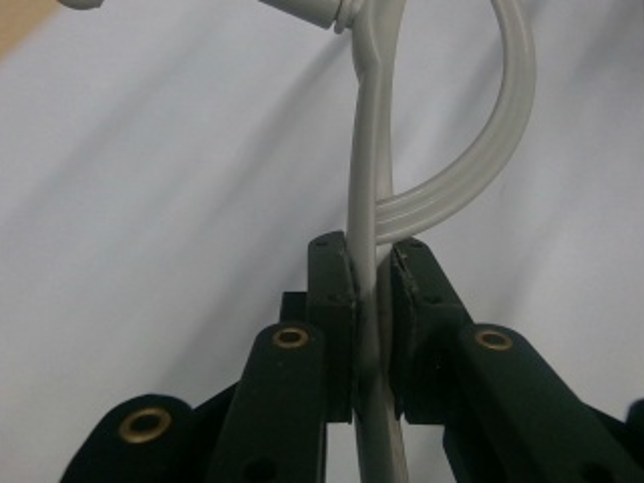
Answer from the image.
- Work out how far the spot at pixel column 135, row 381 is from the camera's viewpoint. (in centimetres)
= 19.5
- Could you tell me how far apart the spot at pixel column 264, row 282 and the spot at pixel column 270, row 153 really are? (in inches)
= 2.9
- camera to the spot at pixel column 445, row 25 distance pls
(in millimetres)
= 265
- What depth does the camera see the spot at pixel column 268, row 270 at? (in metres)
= 0.211
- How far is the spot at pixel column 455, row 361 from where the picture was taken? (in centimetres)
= 6.9
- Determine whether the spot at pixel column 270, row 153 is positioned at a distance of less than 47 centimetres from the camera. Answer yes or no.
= Yes
